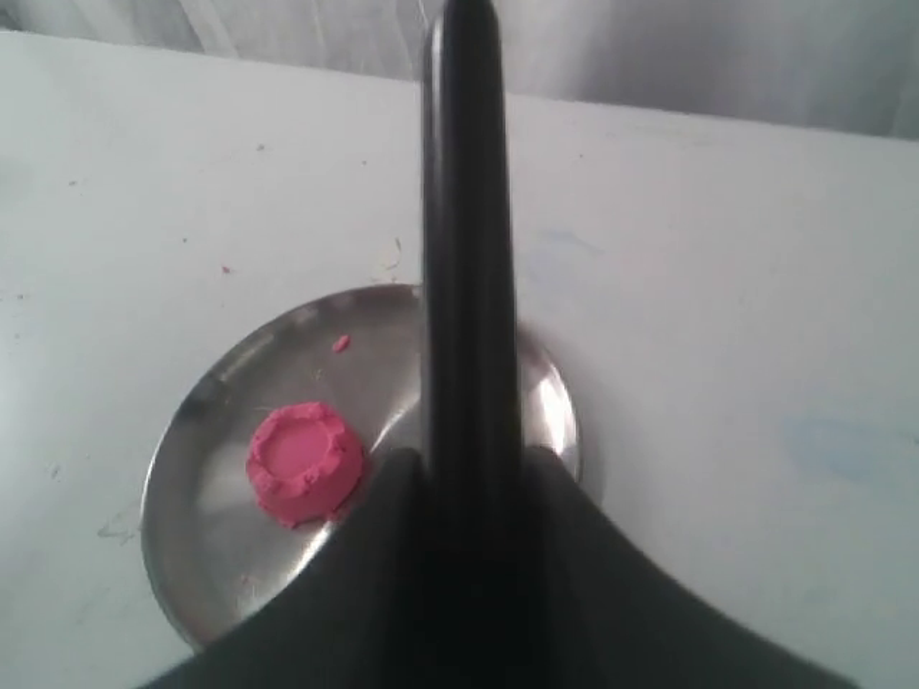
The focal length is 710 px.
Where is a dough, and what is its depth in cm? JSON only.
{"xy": [302, 464], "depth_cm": 40.7}
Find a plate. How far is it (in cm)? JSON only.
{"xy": [216, 416], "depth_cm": 45.4}
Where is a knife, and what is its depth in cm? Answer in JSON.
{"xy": [467, 216], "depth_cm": 10.9}
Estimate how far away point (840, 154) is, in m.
0.542
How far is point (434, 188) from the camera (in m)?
0.112
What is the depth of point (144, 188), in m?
0.650
